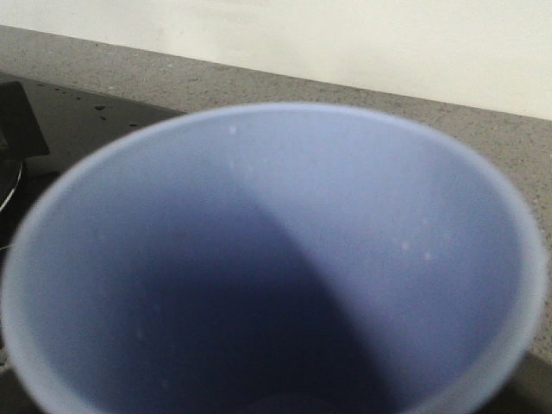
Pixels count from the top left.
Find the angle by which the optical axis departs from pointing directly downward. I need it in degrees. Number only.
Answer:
47
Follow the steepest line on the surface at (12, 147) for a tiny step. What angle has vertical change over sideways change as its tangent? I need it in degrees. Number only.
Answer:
88
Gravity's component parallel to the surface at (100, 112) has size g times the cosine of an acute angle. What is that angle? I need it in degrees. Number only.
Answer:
89
